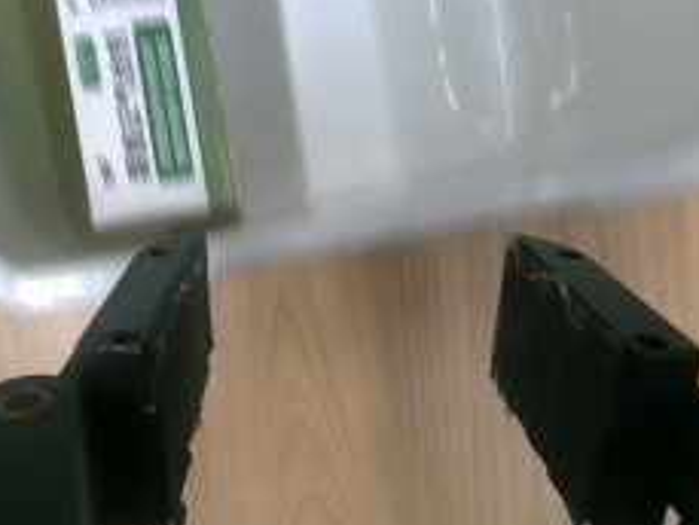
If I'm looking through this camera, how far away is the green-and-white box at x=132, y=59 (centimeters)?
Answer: 15.1
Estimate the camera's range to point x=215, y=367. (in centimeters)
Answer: 25.2
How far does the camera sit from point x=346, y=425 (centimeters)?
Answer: 26.1
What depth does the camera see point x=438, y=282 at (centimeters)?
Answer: 26.1
